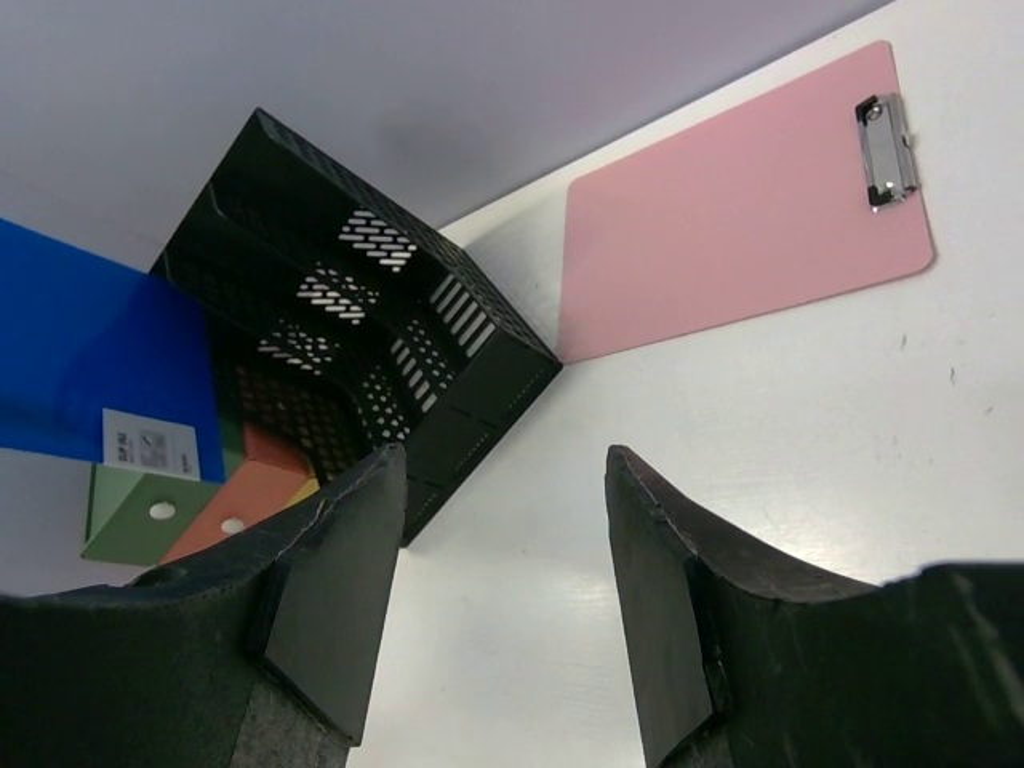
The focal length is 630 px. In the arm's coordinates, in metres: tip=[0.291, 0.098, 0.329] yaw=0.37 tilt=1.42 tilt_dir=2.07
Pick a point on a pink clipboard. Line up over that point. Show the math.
Pink clipboard: at (738, 220)
Spot straight below the gripper: (874, 613)
Offset right in the picture ≈ -0.028 m
Offset up in the picture ≈ 0.311 m
Picture right, in the arm's axes = (cos(yaw), sin(yaw)) = (cos(0.37), sin(0.37)) = (0.932, 0.362)
Picture up, in the arm's axes = (-sin(yaw), cos(yaw)) = (-0.362, 0.932)
Move = offset right × picture right + offset up × picture up = -0.028 × (0.932, 0.362) + 0.311 × (-0.362, 0.932) = (-0.139, 0.280) m
New position = tip + move = (0.291, 0.098) + (-0.139, 0.280) = (0.152, 0.378) m
Distance to move = √((-0.139)² + 0.280²) = 0.313 m
Lined up before moving (within 0.02 m)? 0.313 ≥ 0.02, so no
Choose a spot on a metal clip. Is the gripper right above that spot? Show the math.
Metal clip: at (890, 172)
Spot straight below the gripper: (874, 613)
Offset right in the picture ≈ 0.083 m
Offset up in the picture ≈ 0.289 m
Picture right, in the arm's axes = (cos(yaw), sin(yaw)) = (cos(0.37), sin(0.37)) = (0.932, 0.362)
Picture up, in the arm's axes = (-sin(yaw), cos(yaw)) = (-0.362, 0.932)
Move = offset right × picture right + offset up × picture up = 0.083 × (0.932, 0.362) + 0.289 × (-0.362, 0.932) = (-0.027, 0.299) m
New position = tip + move = (0.291, 0.098) + (-0.027, 0.299) = (0.264, 0.397) m
Distance to move = √((-0.027)² + 0.299²) = 0.300 m
Lined up (within 0.02 m)? 0.300 ≥ 0.02, so no
